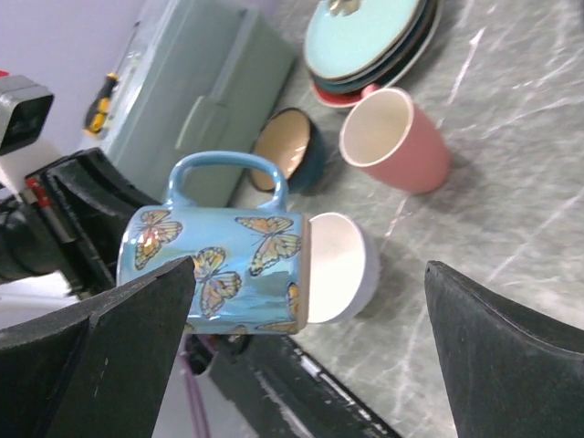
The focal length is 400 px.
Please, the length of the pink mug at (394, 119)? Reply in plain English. Judging from the image, the pink mug at (394, 119) is about 119mm long.
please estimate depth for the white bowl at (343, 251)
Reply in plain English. The white bowl at (343, 251) appears at a camera distance of 448mm.
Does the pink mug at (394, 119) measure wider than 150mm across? No.
